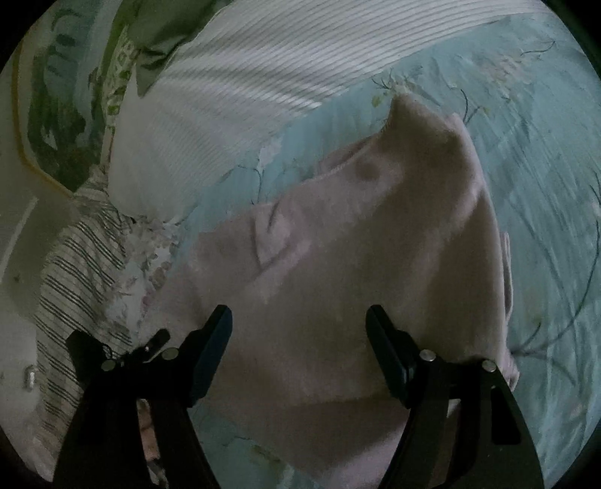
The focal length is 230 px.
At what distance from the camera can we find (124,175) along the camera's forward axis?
512 millimetres

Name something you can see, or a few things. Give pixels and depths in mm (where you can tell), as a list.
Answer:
- white ribbed cloth (244, 87): 317 mm
- pink garment (357, 245): 182 mm
- light blue bedsheet (545, 188)
- green patterned fabric (68, 124)

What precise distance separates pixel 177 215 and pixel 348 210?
61.0cm

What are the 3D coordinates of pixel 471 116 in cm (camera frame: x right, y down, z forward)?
(14.4, -10.9, 12.6)

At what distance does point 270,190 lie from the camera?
345mm

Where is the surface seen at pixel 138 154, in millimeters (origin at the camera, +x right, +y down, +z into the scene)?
(-403, -239, 453)

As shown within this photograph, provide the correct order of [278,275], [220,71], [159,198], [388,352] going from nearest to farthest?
[388,352] < [278,275] < [220,71] < [159,198]

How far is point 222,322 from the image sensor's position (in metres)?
0.104

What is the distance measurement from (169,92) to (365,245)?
0.451m

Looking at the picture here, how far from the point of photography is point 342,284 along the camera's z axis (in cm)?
17.9

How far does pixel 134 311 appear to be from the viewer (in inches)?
23.88

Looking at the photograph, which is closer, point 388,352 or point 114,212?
point 388,352

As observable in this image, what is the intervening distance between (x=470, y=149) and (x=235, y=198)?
39.0cm

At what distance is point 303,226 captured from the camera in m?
0.234

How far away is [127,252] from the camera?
712 mm

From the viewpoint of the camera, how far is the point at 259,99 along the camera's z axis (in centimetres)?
33.4

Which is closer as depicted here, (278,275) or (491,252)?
(491,252)

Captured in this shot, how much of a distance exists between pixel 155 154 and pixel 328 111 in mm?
417
